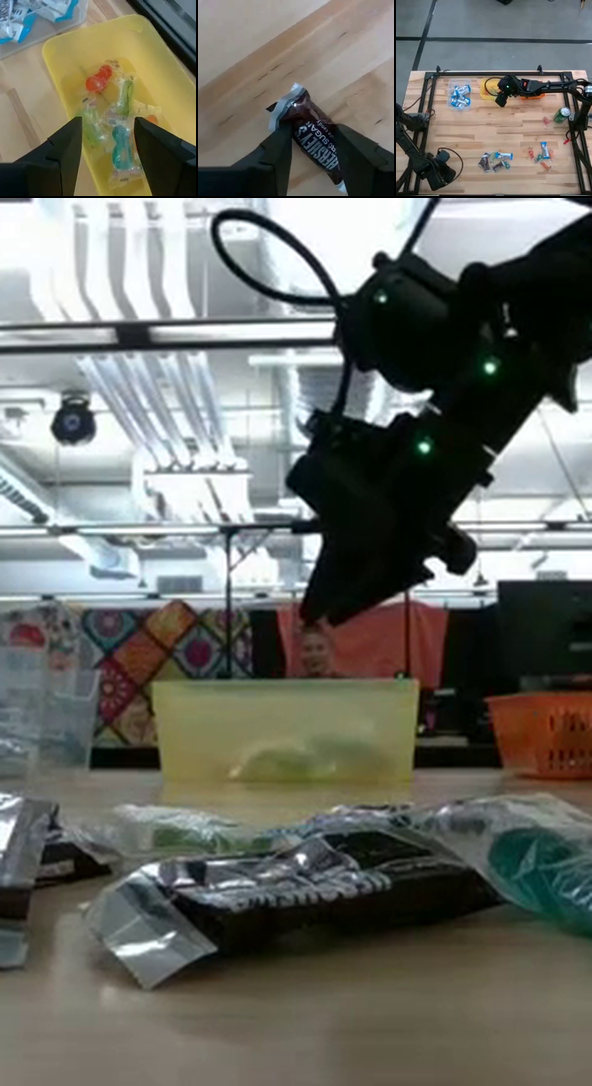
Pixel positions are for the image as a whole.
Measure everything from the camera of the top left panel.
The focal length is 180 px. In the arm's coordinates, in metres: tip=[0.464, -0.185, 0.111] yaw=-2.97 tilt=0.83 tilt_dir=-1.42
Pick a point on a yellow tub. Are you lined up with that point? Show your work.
Yellow tub: pixel (168, 103)
Spot straight below the gripper: (103, 155)
Gap right in the image ~ 0.082 m
Gap up in the image ~ 0.060 m
Image right, in the arm's axes = (cos(yaw), sin(yaw)) = (cos(-2.97), sin(-2.97)) = (-0.985, -0.171)
Image up, in the arm's axes = (-sin(yaw), cos(yaw)) = (0.171, -0.985)
Move = gap right * image right + gap up * image up = 0.082 * (-0.985, -0.171) + 0.060 * (0.171, -0.985) = (-0.071, -0.073) m
Goal = tip + move = (0.464, -0.185) + (-0.071, -0.073) = (0.393, -0.258) m
Length of the move = sqrt((-0.071)**2 + (-0.073)**2) = 0.102 m
Lined up (within 0.02 m)? 0.102 >= 0.02, so no
